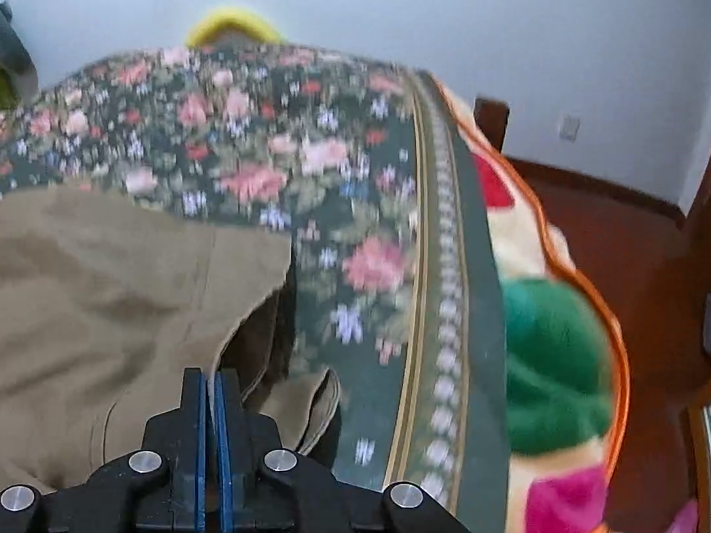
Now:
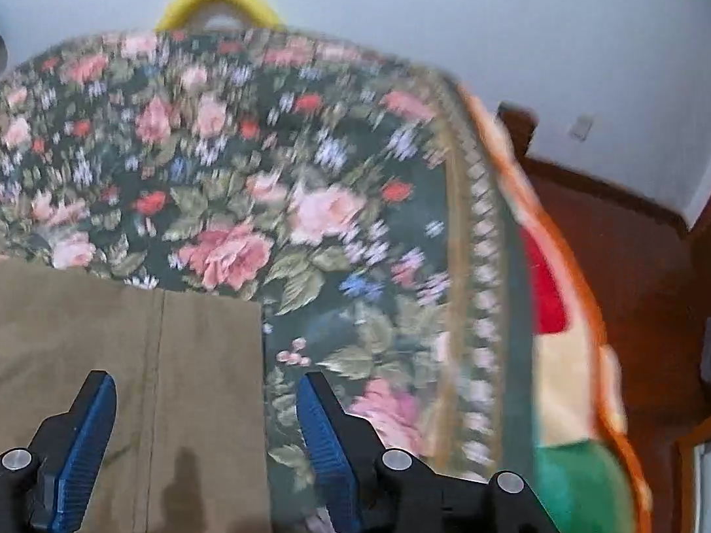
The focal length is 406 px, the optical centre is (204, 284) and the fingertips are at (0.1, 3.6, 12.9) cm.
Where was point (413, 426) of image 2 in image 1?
[399, 263]
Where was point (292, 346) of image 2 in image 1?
[307, 226]
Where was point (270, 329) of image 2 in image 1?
[290, 222]
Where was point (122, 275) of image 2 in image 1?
[181, 193]
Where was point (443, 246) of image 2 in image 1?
[412, 164]
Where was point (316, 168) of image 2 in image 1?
[318, 128]
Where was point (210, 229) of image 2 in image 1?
[242, 169]
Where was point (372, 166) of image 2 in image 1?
[358, 123]
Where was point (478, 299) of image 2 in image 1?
[439, 192]
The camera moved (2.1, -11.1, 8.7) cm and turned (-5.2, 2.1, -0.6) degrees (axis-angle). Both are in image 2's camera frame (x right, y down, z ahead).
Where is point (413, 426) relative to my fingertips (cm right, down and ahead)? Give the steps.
Same point in image 1: (399, 263)
Lens distortion: too large to triangulate
Depth by eye ≈ 17.7 cm
Right of the camera ≈ 10.6 cm
Down from the camera ≈ 7.2 cm
Offset = (right, down, depth) − fingertips = (10.6, 7.2, 17.7) − (0.1, 3.6, 12.9) = (10.5, 3.6, 4.8) cm
Between the fingers? no
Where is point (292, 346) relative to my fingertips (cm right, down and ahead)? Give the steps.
Same point in image 1: (307, 226)
Lens distortion: small
Without the rotation = (307, 226) rotated by (5.2, -2.1, 0.6) degrees = (294, 189)
Shift in y = 189 − 346 = -157 px
Pixels from centre = 189 − 284 = -95 px
Depth = (focal length × move down − pixels from centre × move ahead) / shift = (406 × (-11.1) − (-95) × 8.7) / (-157) = (-4506.6 − (-826.5)) / (-157) = -3680.1 / (-157) = 23.4 cm
Right of the camera ≈ 5.2 cm
Down from the camera ≈ 3.7 cm
Offset = (right, down, depth) − fingertips = (5.2, 3.7, 23.4) − (0.1, 3.6, 12.9) = (5.1, 0.1, 10.5) cm
Between the fingers? no
